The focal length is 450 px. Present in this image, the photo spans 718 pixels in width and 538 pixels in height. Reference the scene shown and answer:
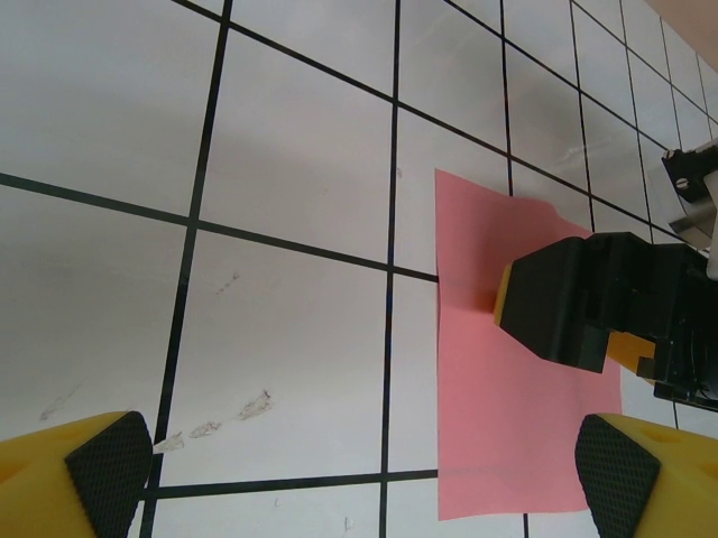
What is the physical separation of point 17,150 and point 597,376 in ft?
1.15

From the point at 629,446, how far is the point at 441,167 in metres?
0.21

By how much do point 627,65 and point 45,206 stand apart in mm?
528

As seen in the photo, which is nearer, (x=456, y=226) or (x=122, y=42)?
(x=122, y=42)

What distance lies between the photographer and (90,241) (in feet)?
0.52

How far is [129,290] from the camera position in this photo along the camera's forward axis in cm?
16.1

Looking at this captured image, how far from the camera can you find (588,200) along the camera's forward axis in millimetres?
356

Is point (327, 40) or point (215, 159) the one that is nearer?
point (215, 159)

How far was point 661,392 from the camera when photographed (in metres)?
0.22

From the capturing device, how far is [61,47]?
0.16 m

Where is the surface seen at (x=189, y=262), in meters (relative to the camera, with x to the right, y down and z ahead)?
(-0.066, -0.003, 0.174)

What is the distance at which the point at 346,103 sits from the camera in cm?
23.5

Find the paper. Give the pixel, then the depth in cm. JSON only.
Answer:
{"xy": [527, 404], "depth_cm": 26.7}

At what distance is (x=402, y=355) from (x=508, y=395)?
3.24 inches

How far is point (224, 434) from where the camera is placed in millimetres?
169

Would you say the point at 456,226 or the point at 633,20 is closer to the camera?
the point at 456,226

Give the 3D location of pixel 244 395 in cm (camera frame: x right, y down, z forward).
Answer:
(-4.5, 4.9, 17.6)

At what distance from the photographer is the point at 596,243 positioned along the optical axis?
202 mm
